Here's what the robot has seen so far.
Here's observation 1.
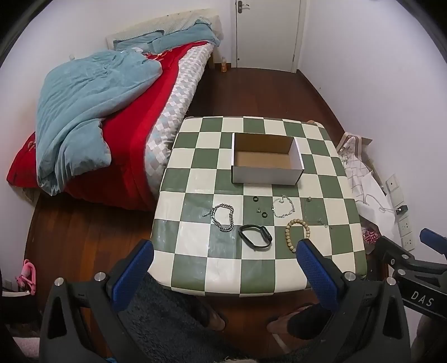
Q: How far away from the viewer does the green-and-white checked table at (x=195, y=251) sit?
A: 36.2 centimetres
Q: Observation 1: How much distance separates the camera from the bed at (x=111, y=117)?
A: 55.5 centimetres
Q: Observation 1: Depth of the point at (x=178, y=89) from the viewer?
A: 72.7 centimetres
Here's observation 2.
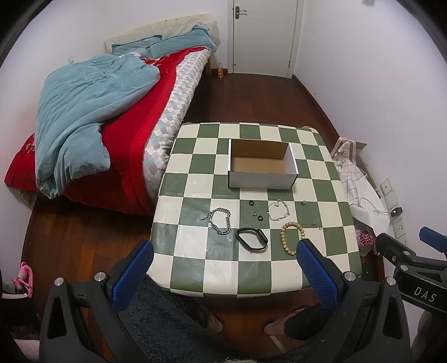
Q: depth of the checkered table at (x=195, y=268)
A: 35.2 centimetres
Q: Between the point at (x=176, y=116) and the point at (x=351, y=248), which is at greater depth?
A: The point at (x=176, y=116)
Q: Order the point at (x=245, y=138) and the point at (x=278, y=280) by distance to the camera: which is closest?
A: The point at (x=278, y=280)
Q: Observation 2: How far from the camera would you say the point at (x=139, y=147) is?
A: 50.1 centimetres
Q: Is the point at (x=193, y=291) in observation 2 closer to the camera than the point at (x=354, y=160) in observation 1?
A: Yes
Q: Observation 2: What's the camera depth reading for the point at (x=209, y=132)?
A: 59.5 centimetres
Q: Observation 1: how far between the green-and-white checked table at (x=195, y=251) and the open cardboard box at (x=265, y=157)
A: 32.3 centimetres
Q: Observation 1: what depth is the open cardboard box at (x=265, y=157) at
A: 49.1 centimetres
